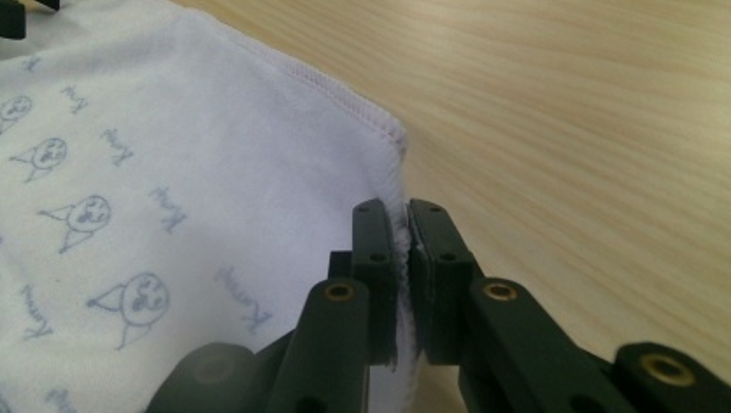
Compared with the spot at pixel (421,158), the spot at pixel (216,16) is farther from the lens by 0.073 meters.
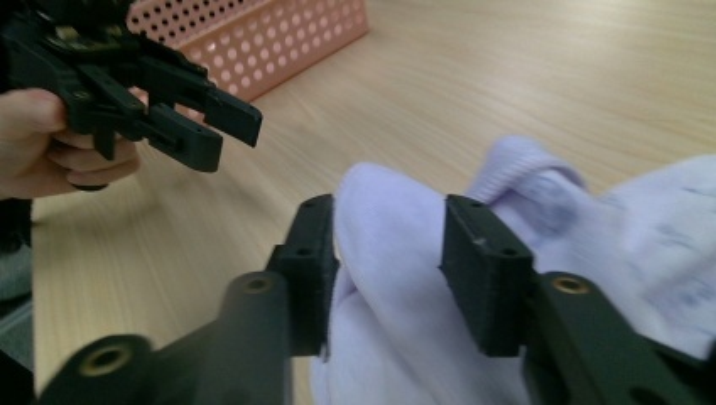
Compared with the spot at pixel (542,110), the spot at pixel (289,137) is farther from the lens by 0.055 meters.
